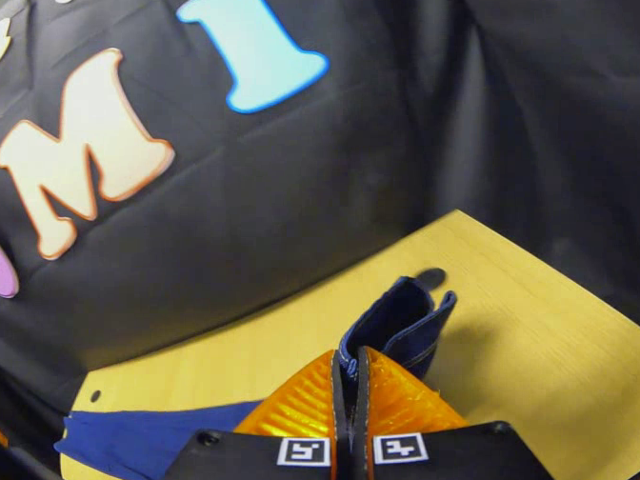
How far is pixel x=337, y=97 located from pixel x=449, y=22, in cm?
~29.8 cm
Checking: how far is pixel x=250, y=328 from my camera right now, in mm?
About 512 mm from the camera.
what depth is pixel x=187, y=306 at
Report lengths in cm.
It's 52.5 cm away.
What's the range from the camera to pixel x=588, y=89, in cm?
Maybe 31.0 cm.
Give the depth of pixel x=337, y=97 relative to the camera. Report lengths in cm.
That's 41.6 cm.
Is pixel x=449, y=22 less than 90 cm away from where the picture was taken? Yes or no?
Yes.
